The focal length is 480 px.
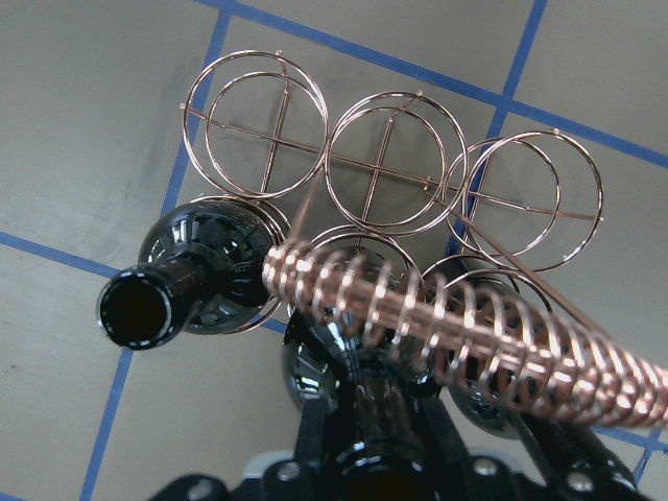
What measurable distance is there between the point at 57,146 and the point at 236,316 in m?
0.26

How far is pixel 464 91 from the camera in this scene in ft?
1.28

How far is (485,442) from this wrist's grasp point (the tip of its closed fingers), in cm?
32.1

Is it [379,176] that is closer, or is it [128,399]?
[379,176]

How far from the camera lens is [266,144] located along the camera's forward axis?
0.40 meters

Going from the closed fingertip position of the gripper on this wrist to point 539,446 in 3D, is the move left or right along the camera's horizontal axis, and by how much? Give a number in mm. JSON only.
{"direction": "right", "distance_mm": 70}

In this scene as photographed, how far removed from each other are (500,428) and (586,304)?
0.22 meters

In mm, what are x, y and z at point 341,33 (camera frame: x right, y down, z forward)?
(1, -170, 384)

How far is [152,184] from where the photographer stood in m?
0.40

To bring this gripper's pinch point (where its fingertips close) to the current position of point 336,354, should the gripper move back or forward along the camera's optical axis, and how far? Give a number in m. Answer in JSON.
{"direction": "forward", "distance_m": 0.022}

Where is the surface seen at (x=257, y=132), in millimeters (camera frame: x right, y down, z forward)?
(-68, -95, 395)

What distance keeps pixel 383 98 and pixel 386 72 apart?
0.067 ft

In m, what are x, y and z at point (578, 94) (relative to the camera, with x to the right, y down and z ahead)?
(0.195, -0.125, 0.393)

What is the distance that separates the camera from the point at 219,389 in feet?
1.40

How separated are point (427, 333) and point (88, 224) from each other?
0.39 meters

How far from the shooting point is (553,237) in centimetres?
41.0

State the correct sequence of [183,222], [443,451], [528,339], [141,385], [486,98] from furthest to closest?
[141,385], [486,98], [183,222], [443,451], [528,339]

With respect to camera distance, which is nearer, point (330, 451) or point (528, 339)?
point (528, 339)

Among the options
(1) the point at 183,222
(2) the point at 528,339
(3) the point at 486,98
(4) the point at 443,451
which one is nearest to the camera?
(2) the point at 528,339

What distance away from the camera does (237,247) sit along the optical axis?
233 mm

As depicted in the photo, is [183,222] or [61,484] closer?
[183,222]

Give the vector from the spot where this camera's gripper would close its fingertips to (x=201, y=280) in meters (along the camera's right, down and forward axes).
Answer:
(-0.065, -0.047, 0.030)

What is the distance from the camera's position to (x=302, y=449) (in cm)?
12.2

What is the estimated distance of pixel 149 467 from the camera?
1.435 feet

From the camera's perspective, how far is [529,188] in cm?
40.5

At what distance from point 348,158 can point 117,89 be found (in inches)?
7.65

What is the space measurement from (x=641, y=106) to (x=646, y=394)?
381 mm
